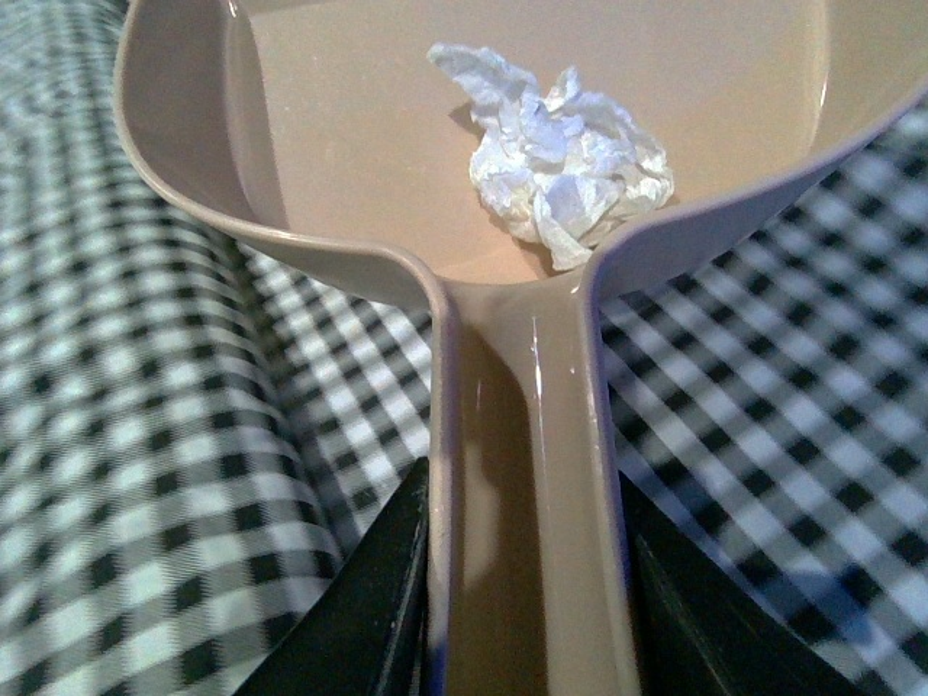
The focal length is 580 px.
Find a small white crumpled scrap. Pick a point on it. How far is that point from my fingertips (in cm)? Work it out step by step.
Where the fingertips would meet: at (513, 478), depth ≈ 10.2 cm
Small white crumpled scrap: at (558, 152), depth ≈ 15.9 cm
Ahead = object depth - fingertip depth = 15.9 - 10.2 = 5.7 cm
Right of the fingertips ≈ 1.8 cm
Down from the fingertips ≈ -7.8 cm
Straight-line distance = sqrt(ahead^2 + right^2 + down^2) = sqrt(5.7^2 + 1.8^2 + (-7.8)^2) = 9.8 cm
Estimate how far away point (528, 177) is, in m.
0.162
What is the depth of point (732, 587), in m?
0.070
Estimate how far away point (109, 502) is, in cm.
16.9
